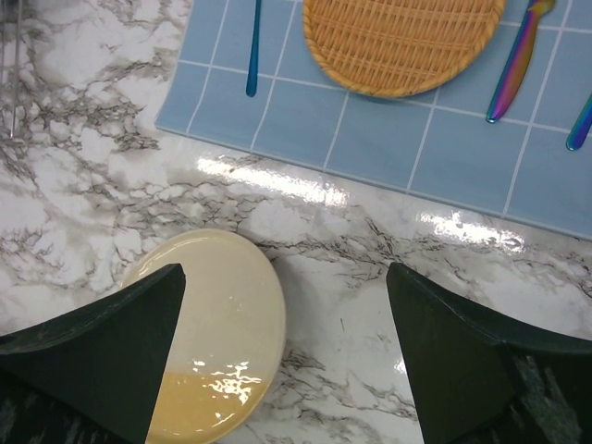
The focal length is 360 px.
**Question:** Depth to the surface at column 363, row 258, please.
**Answer:** 35.2 centimeters

**Question:** Which is farther away in this picture, the surface at column 523, row 145 or the surface at column 187, row 131?
**Answer:** the surface at column 187, row 131

**Question:** The surface at column 376, row 275 nearer to the lens than the surface at column 105, row 329? Reply YES or NO.
**Answer:** NO

**Question:** So how far is the surface at column 376, row 275 from the surface at column 363, row 258?
**Answer:** 2.0 centimeters

**Question:** Between the surface at column 416, row 130 and the surface at column 187, row 131, what's the distance?
**Answer:** 24.8 centimeters

**Question:** How far away does the surface at column 416, row 130 sit from the point where this was shot?
**Answer:** 33.7 centimeters

